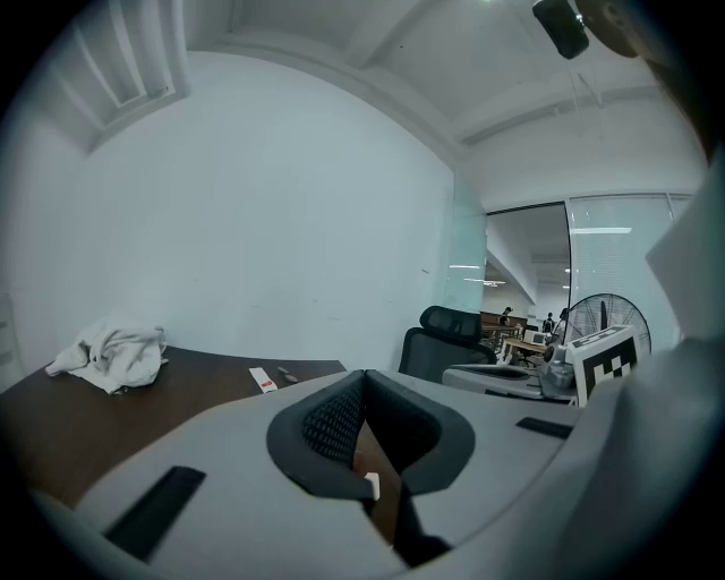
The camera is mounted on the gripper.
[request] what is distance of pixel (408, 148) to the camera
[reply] ~1.190 metres
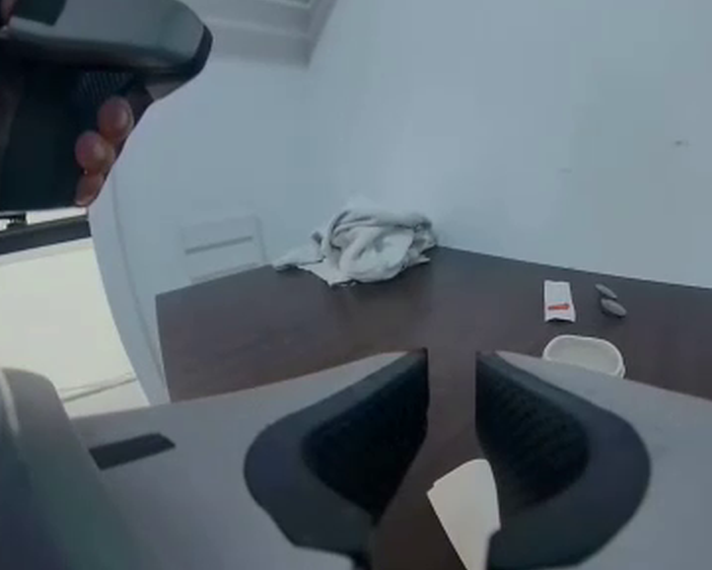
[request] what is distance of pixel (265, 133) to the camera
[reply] ~1.511 metres
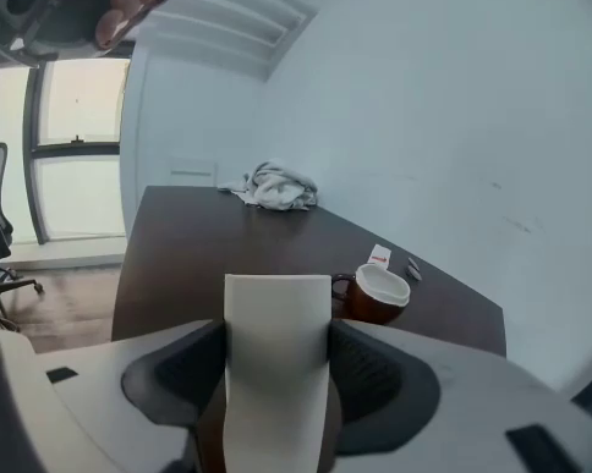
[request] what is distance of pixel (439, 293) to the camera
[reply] ~0.446 metres
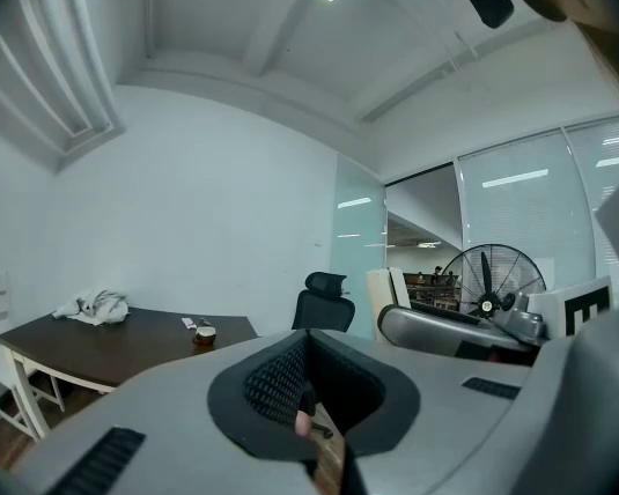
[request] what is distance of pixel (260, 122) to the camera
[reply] ~1.531 metres
